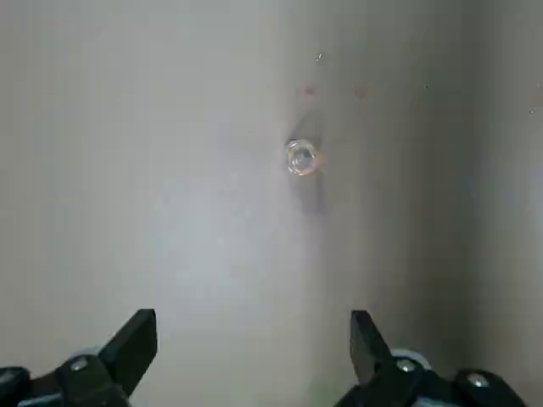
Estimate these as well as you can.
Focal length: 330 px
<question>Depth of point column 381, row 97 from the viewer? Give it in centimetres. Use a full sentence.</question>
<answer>Point column 381, row 97 lies at roughly 54.0 centimetres from the camera.</answer>
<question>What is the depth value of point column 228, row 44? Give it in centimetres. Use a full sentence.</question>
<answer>From the lens, point column 228, row 44 is about 52.3 centimetres away.</answer>
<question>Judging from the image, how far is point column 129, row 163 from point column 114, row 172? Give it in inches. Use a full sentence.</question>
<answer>The vector from point column 129, row 163 to point column 114, row 172 has a length of 1.2 inches.</answer>
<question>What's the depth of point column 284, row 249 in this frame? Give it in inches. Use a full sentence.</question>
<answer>The estimated depth of point column 284, row 249 from the camera is 23.0 inches.</answer>
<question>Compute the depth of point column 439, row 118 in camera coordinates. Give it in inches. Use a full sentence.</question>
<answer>Looking through the camera, point column 439, row 118 is about 21.5 inches away.</answer>
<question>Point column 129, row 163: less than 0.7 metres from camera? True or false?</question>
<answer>true</answer>
